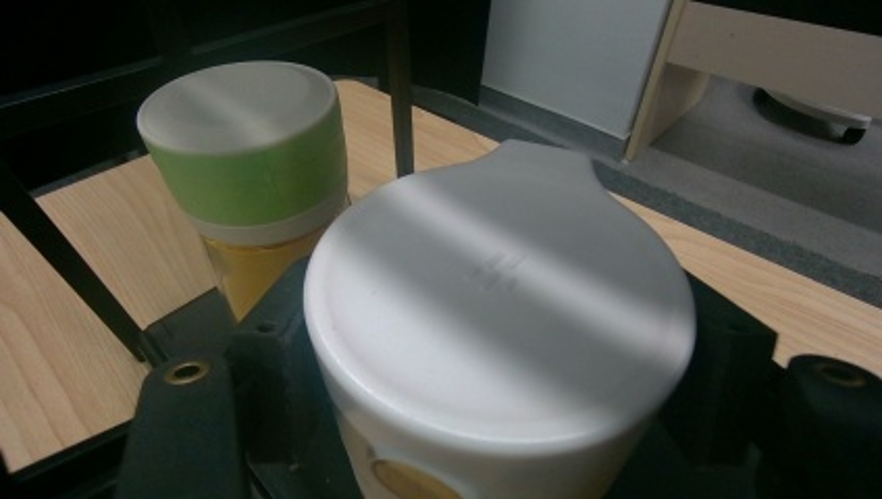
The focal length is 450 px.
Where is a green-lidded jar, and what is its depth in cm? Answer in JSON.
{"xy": [244, 156], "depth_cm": 12.0}
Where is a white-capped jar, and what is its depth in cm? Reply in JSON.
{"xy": [500, 310], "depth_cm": 7.3}
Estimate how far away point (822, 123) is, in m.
1.760
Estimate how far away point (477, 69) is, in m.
1.645
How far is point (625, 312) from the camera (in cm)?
7.2
